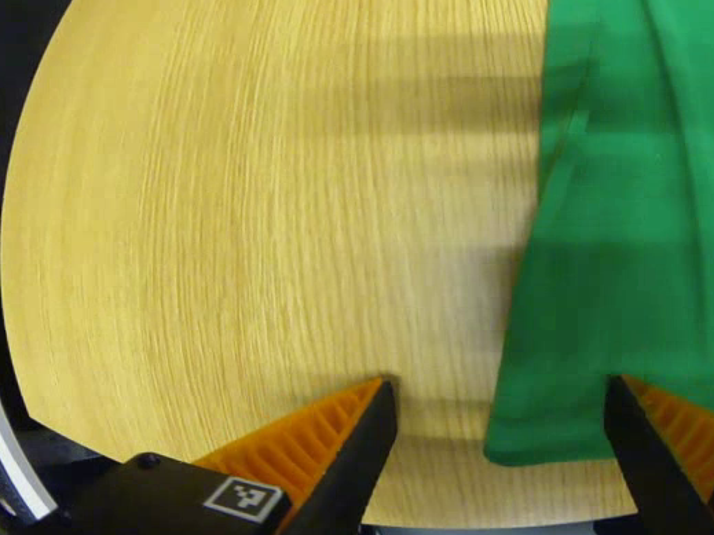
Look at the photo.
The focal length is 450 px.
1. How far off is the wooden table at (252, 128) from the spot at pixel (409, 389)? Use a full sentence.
The real-world distance between the spot at pixel (409, 389) and the wooden table at (252, 128) is approximately 140 mm.
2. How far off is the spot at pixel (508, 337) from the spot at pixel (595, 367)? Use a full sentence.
The real-world distance between the spot at pixel (595, 367) and the spot at pixel (508, 337) is approximately 34 mm.
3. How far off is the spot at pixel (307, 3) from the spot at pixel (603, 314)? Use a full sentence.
The real-world distance between the spot at pixel (603, 314) and the spot at pixel (307, 3) is approximately 212 mm.
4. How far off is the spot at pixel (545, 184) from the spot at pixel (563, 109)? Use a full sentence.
The real-world distance between the spot at pixel (563, 109) and the spot at pixel (545, 184) is approximately 37 mm.
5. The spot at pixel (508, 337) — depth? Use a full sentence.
The z-distance from the camera to the spot at pixel (508, 337) is 148 mm.
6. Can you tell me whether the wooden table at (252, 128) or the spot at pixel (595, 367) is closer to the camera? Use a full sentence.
Between the wooden table at (252, 128) and the spot at pixel (595, 367), the one that comes first in depth is the spot at pixel (595, 367).
